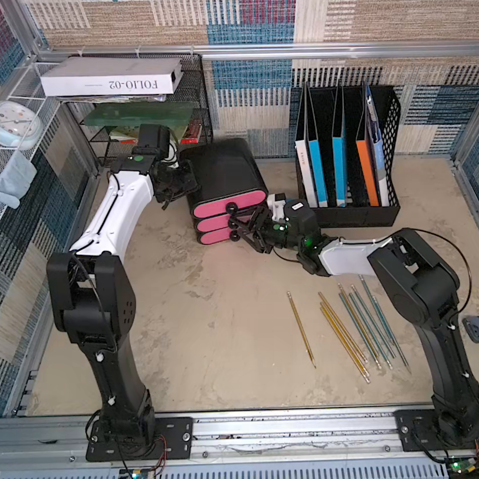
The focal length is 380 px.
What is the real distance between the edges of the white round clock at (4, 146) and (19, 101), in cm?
10.0
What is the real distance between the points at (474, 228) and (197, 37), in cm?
90.5
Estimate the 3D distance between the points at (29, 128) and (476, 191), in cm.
122.2
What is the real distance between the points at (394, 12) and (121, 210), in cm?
77.0
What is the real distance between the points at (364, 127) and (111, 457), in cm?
85.3
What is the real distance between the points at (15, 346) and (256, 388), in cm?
55.8
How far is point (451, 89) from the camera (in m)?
1.081
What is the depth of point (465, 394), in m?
0.624
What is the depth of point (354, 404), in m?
0.799
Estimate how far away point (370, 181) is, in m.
0.948
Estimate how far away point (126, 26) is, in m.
0.916
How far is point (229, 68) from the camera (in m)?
1.019
